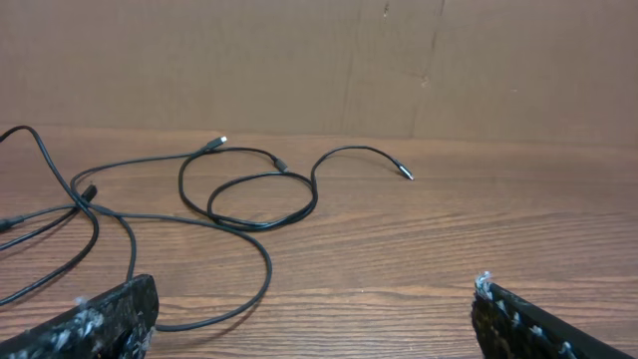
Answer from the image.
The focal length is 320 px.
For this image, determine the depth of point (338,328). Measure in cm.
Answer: 27.2 centimeters, roughly.
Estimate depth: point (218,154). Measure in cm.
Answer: Roughly 52.1 centimeters.
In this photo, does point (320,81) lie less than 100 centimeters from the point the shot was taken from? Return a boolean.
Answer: true
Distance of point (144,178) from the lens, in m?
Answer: Roughly 0.440 meters from the viewpoint.
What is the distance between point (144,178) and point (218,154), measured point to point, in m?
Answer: Roughly 0.119 meters.
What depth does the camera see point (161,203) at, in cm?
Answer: Close to 39.5 centimeters.
